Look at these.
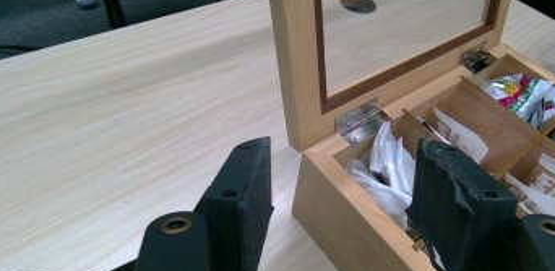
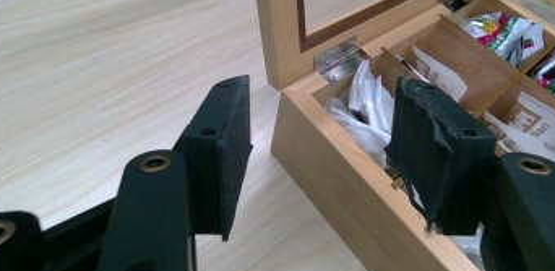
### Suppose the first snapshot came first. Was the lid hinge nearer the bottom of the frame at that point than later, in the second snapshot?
yes

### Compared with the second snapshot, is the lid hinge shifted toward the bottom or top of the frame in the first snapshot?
bottom

